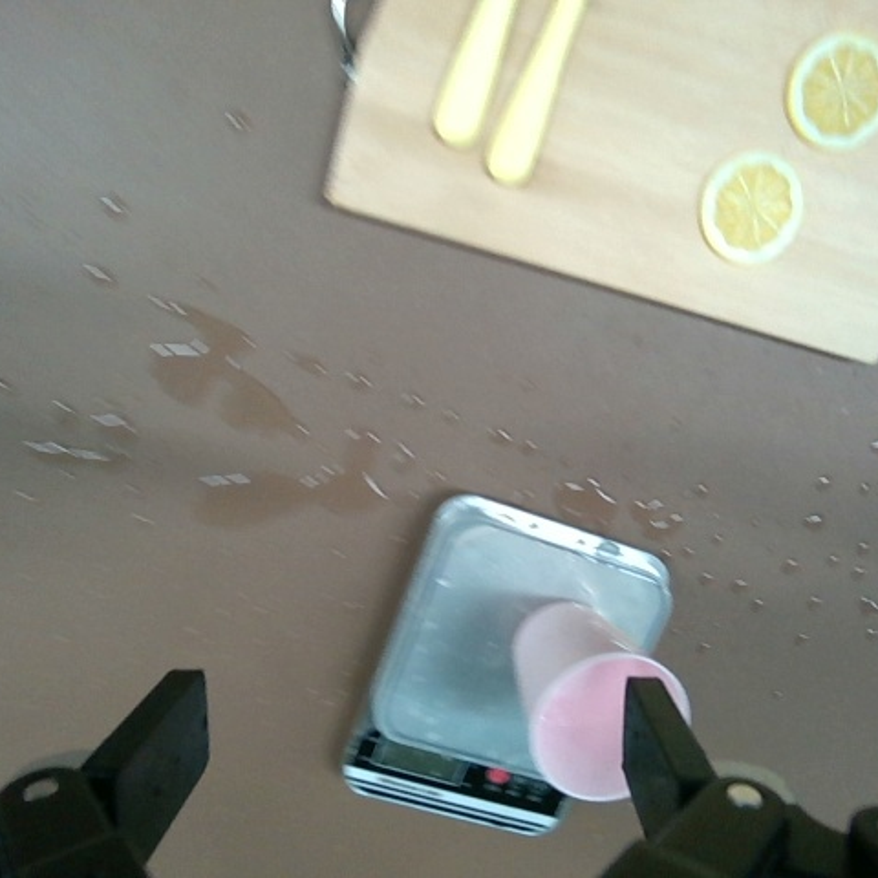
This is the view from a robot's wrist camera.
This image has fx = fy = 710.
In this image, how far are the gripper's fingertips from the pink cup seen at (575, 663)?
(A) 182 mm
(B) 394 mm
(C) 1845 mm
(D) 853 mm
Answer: A
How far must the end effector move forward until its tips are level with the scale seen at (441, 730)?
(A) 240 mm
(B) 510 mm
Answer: A
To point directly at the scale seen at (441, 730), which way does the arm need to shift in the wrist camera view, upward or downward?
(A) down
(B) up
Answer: A
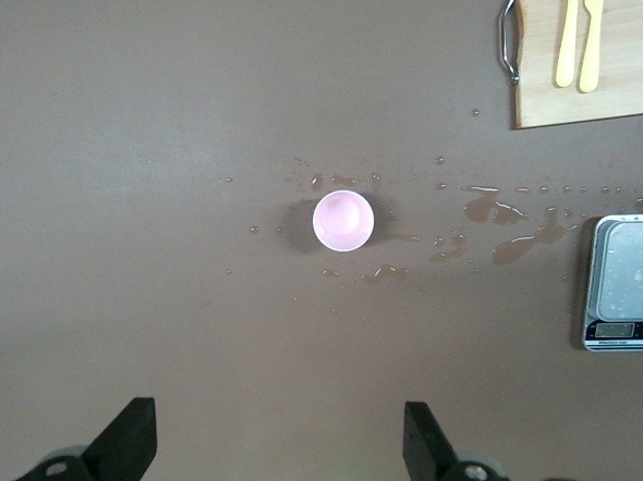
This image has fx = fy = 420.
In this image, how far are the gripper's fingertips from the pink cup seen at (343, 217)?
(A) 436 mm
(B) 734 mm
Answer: A
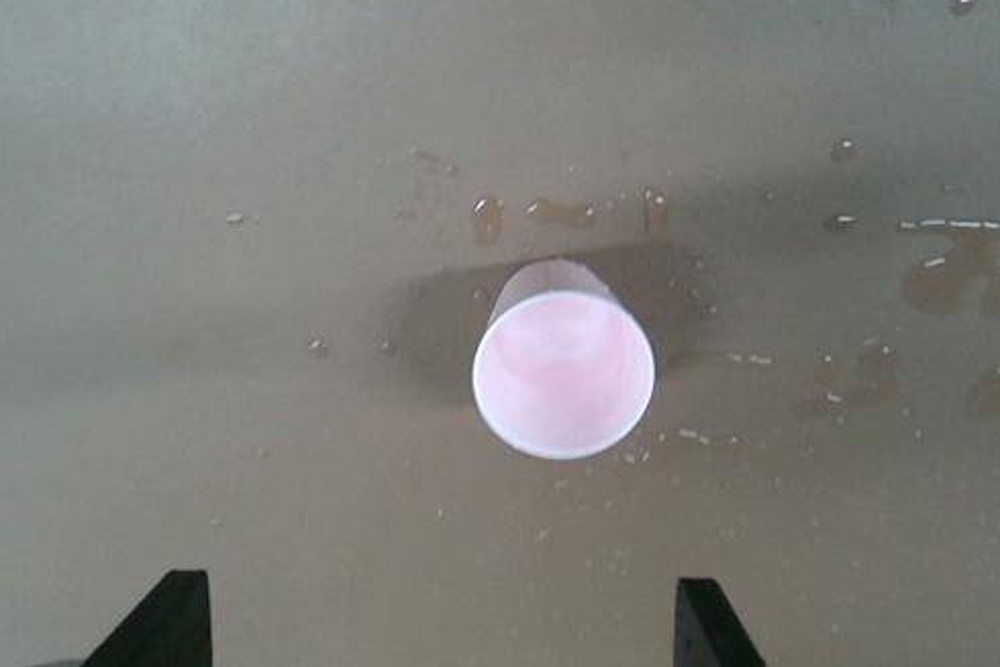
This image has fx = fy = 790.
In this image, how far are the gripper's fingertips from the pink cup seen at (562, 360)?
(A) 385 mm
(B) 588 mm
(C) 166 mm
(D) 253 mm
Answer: D
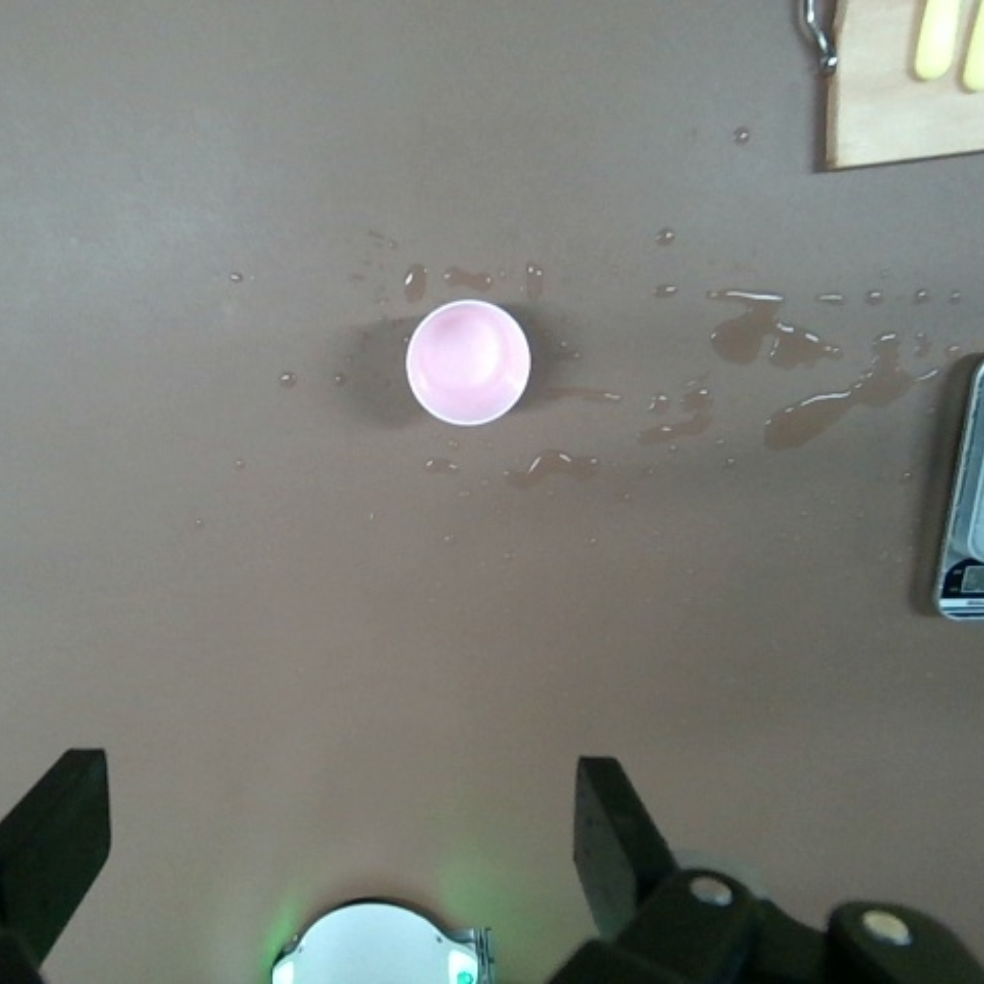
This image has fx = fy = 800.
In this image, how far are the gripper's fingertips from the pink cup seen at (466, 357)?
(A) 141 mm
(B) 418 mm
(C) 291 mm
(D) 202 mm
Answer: B
